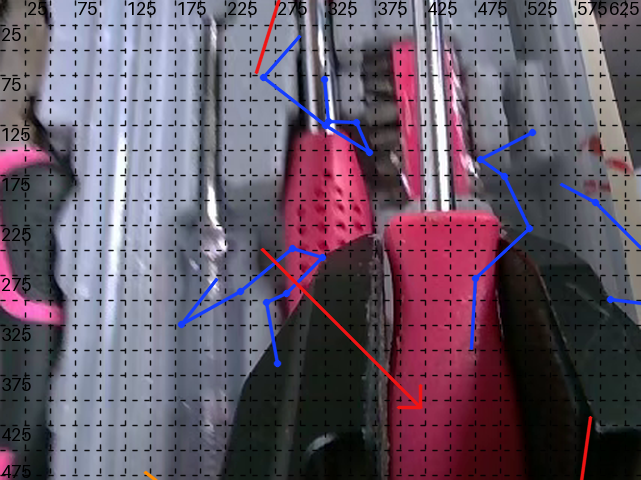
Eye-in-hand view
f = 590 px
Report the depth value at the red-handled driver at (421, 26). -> Approximately 4.0 inches
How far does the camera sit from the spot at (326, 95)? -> Approximately 6.2 inches
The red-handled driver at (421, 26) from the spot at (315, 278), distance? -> Approximately 2.1 inches
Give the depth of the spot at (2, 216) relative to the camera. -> Approximately 5.7 inches
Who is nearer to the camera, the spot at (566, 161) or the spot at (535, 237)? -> The spot at (535, 237)
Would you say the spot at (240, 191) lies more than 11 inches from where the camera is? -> No
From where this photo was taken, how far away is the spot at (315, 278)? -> Approximately 3.1 inches
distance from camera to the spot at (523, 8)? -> Approximately 6.5 inches
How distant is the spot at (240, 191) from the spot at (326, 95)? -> Approximately 1.4 inches
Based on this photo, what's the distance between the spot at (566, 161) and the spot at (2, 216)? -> Approximately 5.5 inches
